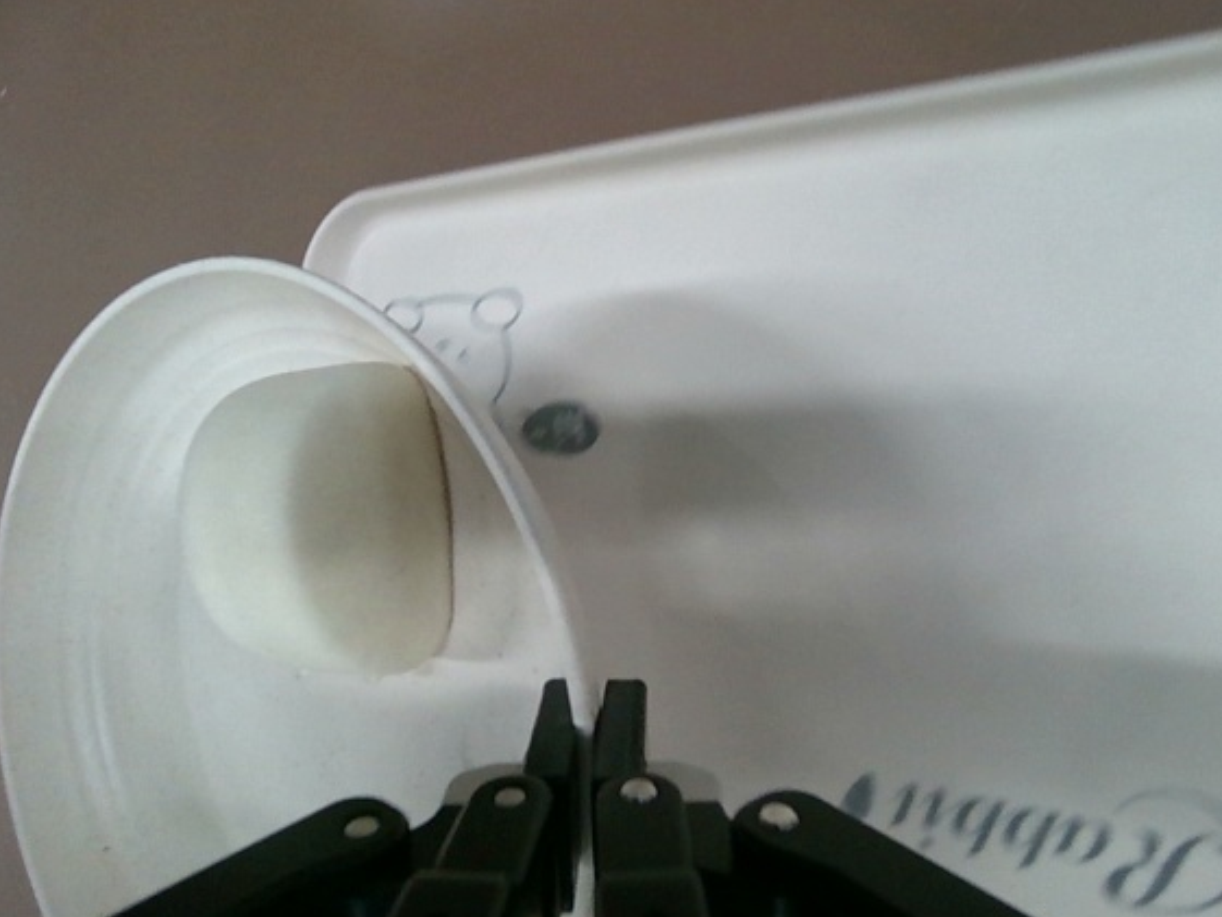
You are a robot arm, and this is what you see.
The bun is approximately 0.056 m in width.
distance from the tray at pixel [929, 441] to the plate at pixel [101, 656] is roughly 0.223 m
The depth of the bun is 0.174 m.
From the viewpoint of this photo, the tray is 0.205 m away.
